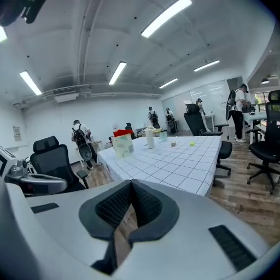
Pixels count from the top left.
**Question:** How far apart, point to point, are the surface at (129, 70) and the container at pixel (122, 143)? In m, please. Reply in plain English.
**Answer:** Between the surface at (129, 70) and the container at pixel (122, 143), the distance is 4.43 m.

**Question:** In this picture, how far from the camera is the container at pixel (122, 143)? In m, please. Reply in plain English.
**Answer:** The camera sees the container at pixel (122, 143) at a depth of 0.66 m.

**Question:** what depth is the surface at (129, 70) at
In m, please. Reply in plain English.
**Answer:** Measured from the camera, the surface at (129, 70) is 3.35 m away.

